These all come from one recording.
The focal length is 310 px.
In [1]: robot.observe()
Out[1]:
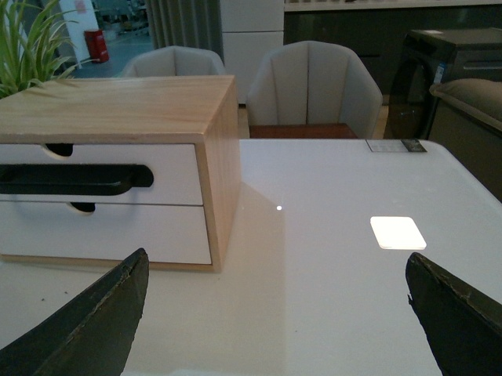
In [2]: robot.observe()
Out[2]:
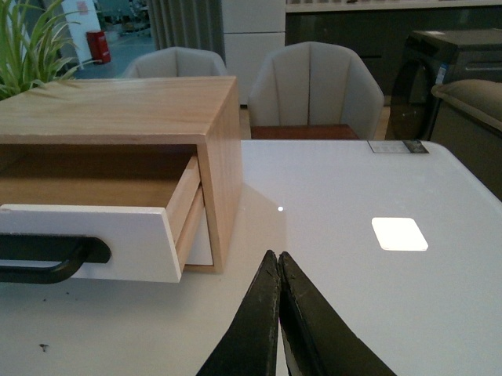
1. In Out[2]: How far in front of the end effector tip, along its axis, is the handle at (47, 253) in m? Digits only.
0.123
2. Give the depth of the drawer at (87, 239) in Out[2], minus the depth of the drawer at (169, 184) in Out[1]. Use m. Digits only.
-0.113
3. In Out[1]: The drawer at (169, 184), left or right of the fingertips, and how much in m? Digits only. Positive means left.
+0.105
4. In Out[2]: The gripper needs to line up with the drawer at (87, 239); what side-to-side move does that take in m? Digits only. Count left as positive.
+0.142
